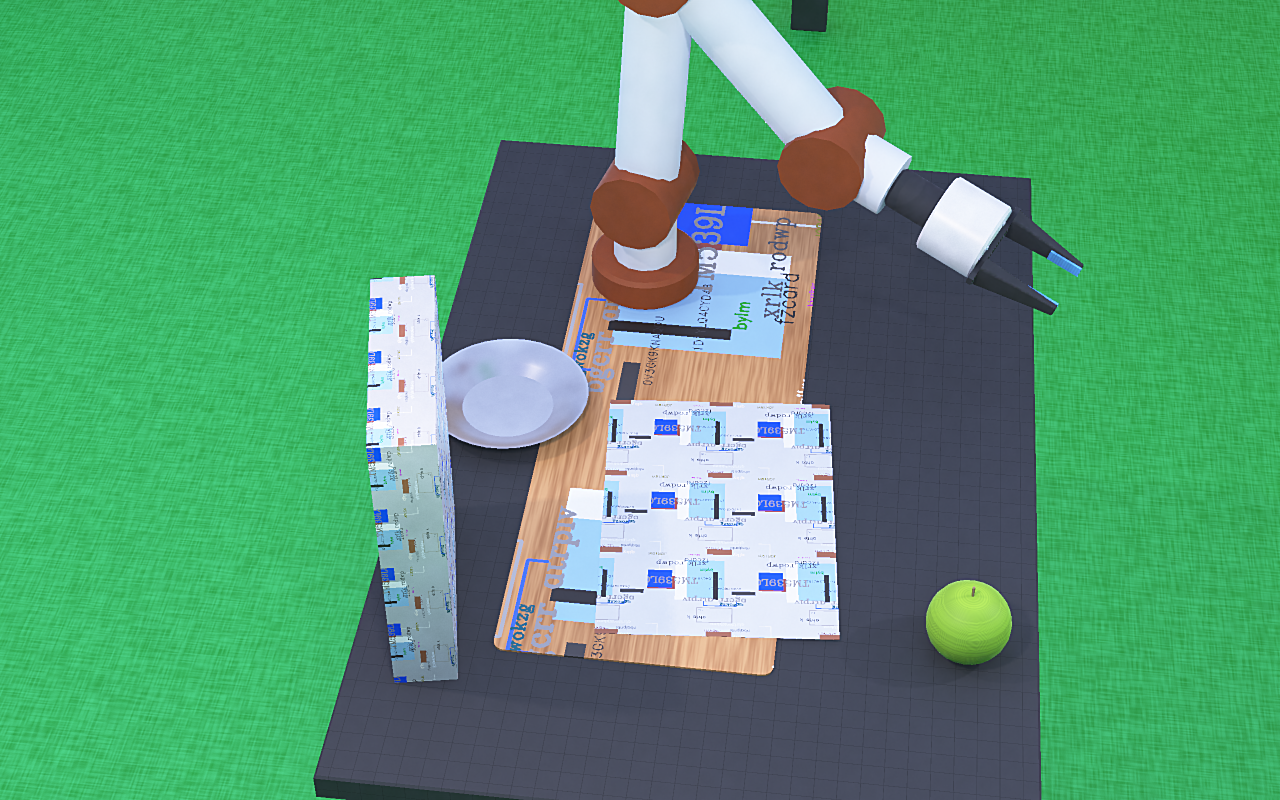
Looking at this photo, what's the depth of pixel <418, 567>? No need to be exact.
6 ft.

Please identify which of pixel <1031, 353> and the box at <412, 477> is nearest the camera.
The box at <412, 477>.

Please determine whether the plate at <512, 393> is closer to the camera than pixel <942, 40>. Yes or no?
Yes.

